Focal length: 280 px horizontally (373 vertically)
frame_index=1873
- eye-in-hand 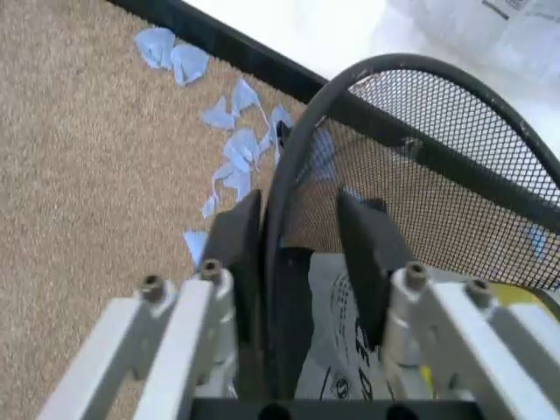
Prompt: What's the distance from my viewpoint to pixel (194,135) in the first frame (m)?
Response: 0.412

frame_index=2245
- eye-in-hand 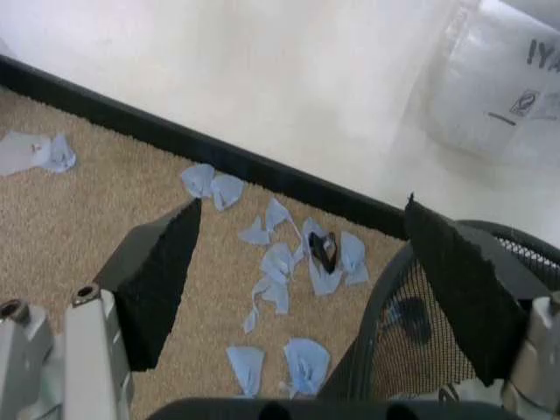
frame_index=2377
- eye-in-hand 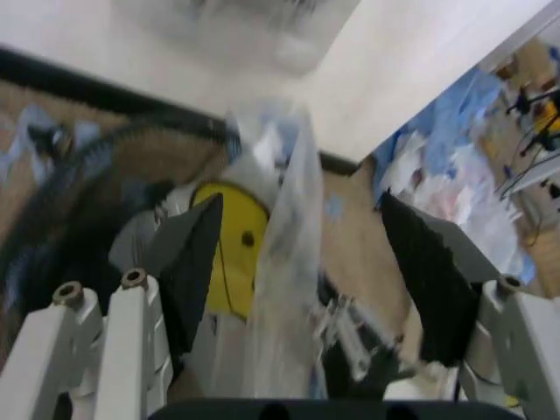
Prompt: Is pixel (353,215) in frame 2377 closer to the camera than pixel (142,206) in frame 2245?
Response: No.

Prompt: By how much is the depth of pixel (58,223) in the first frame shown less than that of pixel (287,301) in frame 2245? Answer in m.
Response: 0.096

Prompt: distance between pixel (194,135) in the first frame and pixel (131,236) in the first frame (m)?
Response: 0.137

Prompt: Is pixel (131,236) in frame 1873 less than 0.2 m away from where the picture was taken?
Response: No.

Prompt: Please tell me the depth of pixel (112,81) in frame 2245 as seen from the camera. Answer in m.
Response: 0.461

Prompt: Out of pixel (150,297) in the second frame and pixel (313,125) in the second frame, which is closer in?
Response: pixel (150,297) in the second frame

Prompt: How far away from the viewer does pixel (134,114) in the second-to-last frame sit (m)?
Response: 0.481

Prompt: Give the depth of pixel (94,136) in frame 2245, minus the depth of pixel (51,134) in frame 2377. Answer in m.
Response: 0.066

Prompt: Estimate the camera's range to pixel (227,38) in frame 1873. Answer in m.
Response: 0.430

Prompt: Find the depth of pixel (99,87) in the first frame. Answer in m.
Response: 0.387

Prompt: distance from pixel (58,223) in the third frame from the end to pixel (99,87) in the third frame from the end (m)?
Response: 0.150

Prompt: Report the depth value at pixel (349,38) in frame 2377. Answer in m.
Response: 0.513

